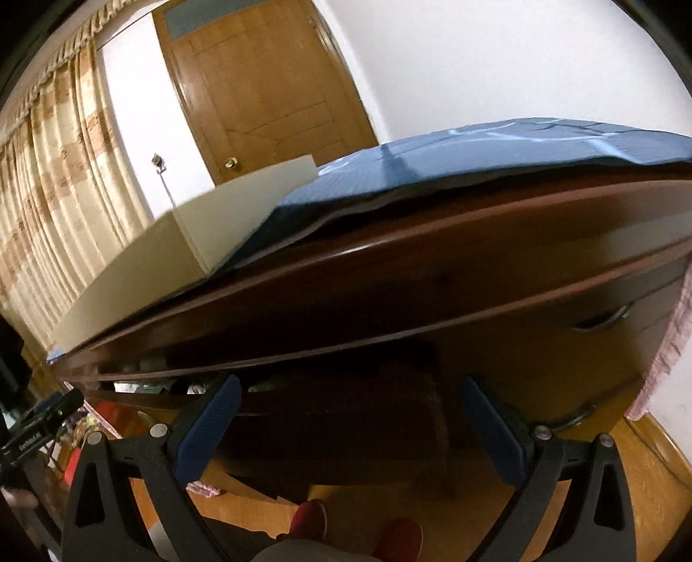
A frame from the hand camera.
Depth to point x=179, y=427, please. 67 millimetres
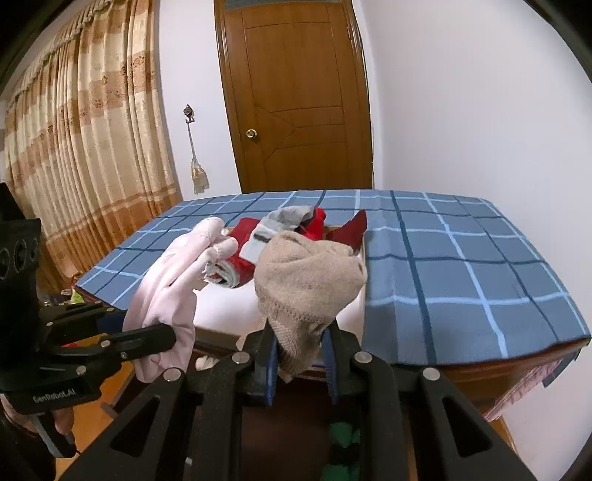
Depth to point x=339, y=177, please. 1260 millimetres
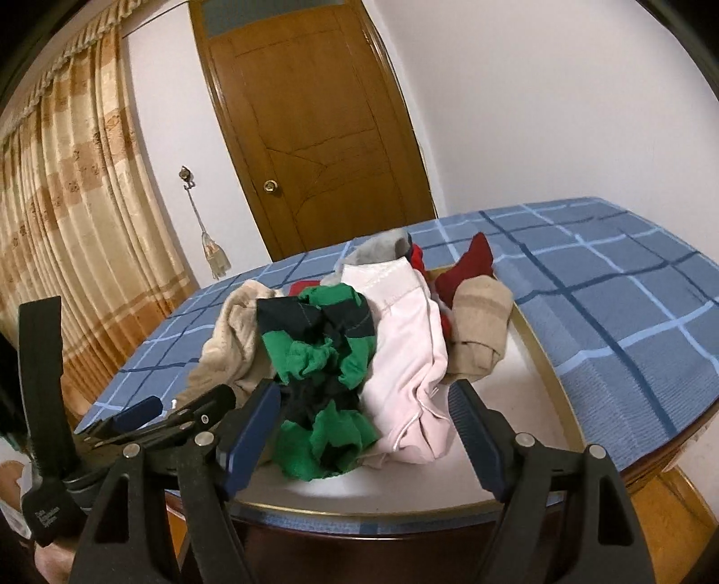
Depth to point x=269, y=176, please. 1049 millimetres
